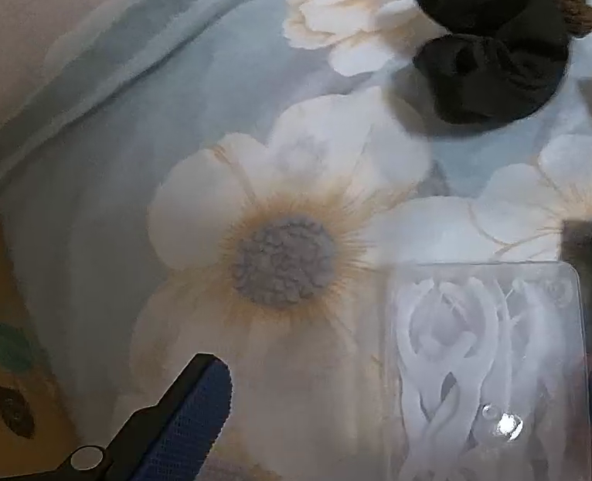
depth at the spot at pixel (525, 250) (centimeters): 16.1
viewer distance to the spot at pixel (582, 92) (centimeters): 17.7
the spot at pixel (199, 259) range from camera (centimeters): 19.8
